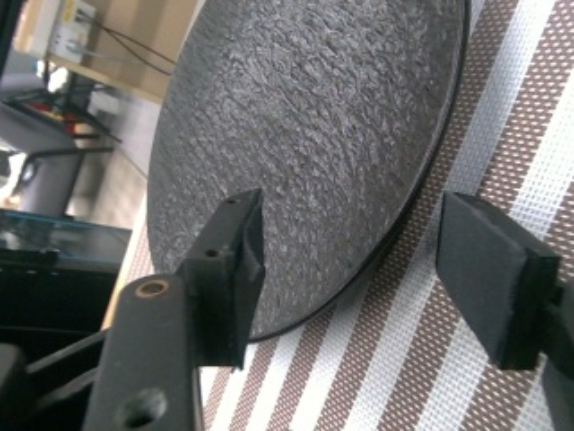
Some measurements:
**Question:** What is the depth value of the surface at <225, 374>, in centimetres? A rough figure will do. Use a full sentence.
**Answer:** The camera is separated from the surface at <225, 374> by 19 centimetres.

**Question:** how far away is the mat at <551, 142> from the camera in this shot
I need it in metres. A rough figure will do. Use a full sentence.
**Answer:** Measured from the camera, the mat at <551, 142> is 0.10 metres away.

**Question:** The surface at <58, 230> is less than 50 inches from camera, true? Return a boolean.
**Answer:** False

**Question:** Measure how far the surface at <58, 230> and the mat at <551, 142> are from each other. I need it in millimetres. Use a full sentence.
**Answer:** The straight-line distance between the surface at <58, 230> and the mat at <551, 142> is 1780 millimetres.

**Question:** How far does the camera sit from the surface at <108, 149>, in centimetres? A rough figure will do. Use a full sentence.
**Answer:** From the viewpoint of this photo, the surface at <108, 149> is 301 centimetres away.

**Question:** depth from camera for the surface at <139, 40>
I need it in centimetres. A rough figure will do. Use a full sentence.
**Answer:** Looking through the camera, the surface at <139, 40> is about 125 centimetres away.

